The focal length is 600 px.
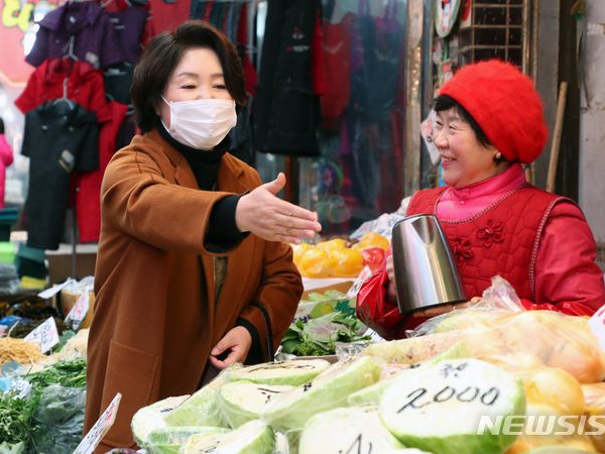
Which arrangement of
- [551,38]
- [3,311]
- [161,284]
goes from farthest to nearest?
1. [3,311]
2. [551,38]
3. [161,284]

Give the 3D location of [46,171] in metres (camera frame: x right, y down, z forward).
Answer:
(-2.46, -0.54, 5.79)

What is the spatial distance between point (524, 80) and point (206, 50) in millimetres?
1035

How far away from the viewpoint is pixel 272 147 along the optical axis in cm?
530

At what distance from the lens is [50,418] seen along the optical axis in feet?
8.62

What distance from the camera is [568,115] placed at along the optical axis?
135 inches

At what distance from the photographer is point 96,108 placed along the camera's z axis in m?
5.81

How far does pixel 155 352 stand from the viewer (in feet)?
5.76

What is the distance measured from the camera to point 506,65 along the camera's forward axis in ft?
6.49

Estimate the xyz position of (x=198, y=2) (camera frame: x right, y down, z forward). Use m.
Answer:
(-1.01, -2.17, 5.82)

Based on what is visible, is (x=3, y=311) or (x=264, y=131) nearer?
(x=3, y=311)

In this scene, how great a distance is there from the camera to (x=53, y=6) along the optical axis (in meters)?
6.45

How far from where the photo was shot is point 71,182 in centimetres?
597

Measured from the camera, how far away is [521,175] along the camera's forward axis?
2.02 metres

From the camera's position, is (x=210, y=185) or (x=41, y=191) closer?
(x=210, y=185)

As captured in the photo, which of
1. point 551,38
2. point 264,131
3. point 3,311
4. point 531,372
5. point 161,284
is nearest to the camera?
point 531,372

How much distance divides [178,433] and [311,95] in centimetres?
454

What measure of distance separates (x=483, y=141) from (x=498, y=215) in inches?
9.6

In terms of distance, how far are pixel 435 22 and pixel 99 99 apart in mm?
3348

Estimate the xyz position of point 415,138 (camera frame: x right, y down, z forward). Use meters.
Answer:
(0.89, -0.70, 4.73)

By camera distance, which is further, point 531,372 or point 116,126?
point 116,126

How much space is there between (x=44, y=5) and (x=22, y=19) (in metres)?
0.28

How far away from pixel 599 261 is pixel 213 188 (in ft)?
7.86
